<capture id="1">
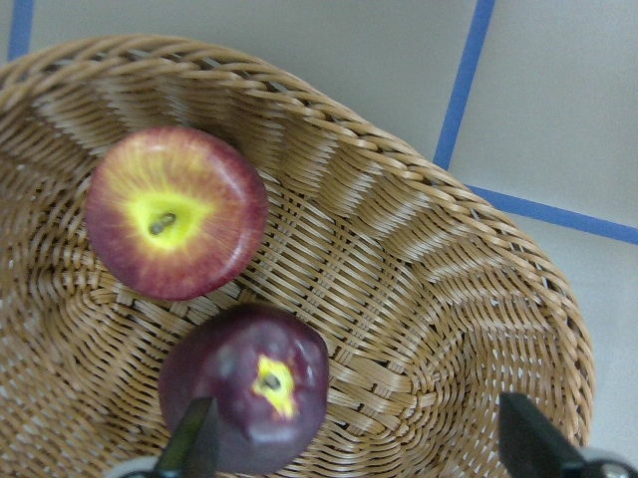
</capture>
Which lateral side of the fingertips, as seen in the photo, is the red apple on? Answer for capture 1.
left

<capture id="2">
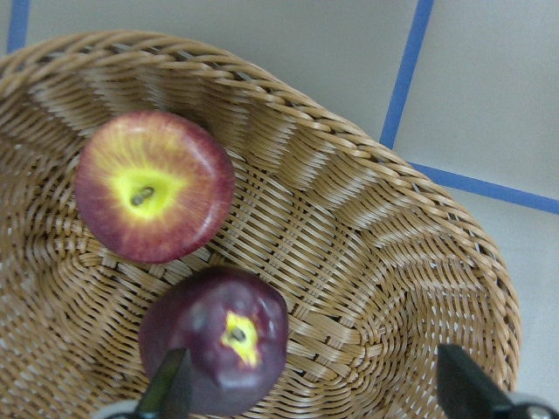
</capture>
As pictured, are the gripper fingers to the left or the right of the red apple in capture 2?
right

